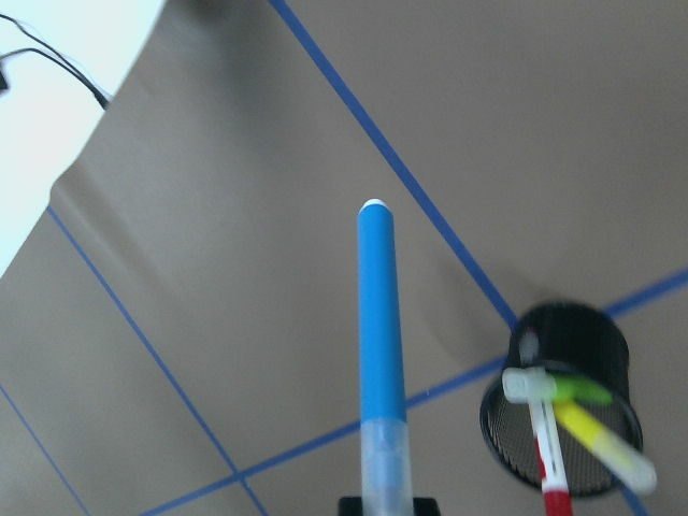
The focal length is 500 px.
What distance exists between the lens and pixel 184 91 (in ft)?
1.54

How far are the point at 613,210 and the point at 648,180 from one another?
0.090 ft

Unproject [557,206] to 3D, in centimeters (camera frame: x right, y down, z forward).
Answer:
(14.8, -3.4, 34.4)

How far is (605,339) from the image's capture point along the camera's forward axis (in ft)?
1.08

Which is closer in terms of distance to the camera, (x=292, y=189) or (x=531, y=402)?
(x=531, y=402)

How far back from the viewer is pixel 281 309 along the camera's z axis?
0.49 m

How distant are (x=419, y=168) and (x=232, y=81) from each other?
189 mm

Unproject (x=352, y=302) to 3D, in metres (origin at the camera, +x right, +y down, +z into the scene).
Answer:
(0.007, 0.042, 0.447)

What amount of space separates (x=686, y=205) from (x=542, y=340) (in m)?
0.12

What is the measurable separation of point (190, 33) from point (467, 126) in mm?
264

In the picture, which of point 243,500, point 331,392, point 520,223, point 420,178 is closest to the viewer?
point 520,223

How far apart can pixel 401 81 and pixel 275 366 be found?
0.999 ft

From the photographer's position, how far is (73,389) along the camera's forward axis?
0.71 meters

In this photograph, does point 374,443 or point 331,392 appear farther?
point 331,392

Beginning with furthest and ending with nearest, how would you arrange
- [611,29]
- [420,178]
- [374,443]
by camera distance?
1. [420,178]
2. [611,29]
3. [374,443]

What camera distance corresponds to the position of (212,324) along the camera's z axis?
54.1 cm

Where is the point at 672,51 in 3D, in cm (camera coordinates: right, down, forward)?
(19.4, -12.1, 29.1)

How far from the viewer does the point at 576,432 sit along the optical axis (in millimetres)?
310

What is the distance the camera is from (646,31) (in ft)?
0.97

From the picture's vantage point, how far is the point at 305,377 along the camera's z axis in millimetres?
497

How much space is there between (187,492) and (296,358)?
298mm

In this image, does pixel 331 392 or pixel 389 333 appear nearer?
pixel 389 333

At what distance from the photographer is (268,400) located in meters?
0.53
